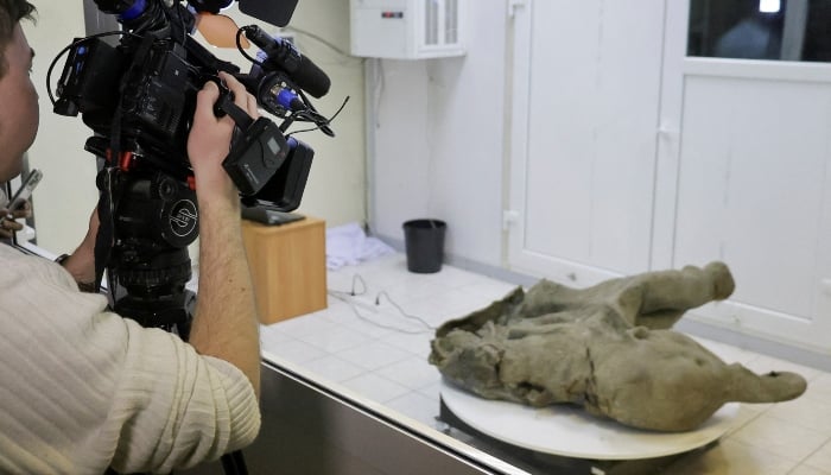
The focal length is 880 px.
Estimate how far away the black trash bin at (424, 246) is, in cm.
416.0
